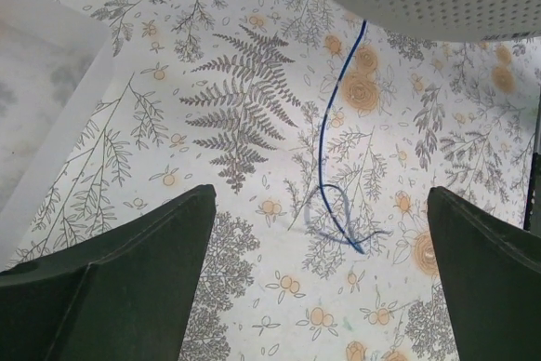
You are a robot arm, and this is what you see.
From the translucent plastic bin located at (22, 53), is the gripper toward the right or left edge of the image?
right
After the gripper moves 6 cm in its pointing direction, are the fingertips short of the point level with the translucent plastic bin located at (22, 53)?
yes
